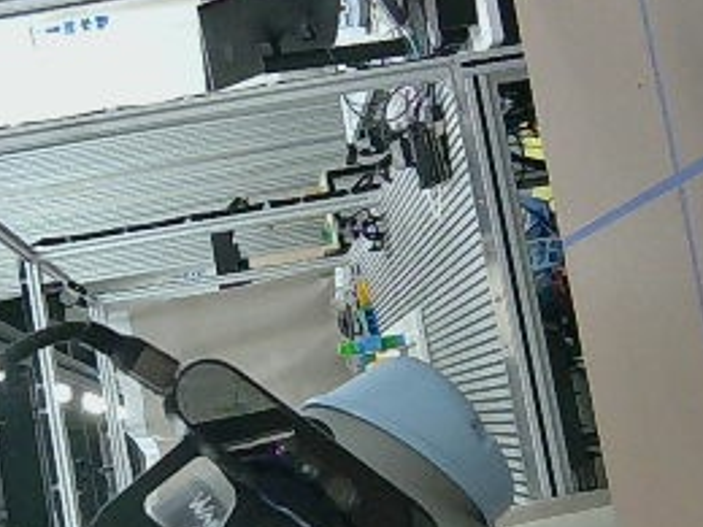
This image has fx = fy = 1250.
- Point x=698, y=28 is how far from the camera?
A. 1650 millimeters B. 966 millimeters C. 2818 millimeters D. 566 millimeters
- B
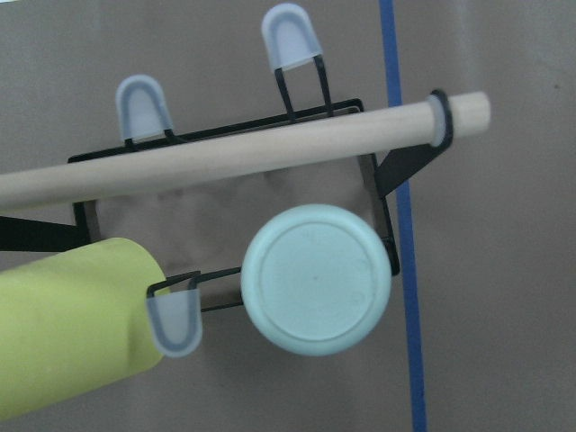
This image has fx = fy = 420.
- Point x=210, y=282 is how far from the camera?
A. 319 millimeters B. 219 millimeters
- A
